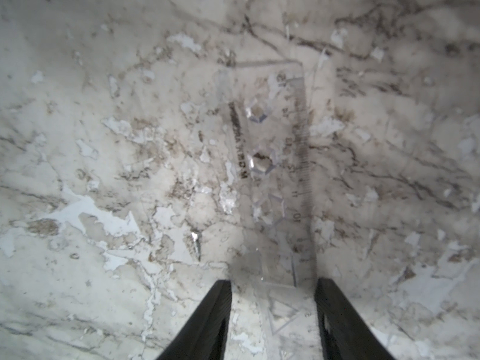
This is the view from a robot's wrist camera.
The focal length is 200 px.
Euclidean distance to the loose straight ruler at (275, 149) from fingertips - 6.3 cm.
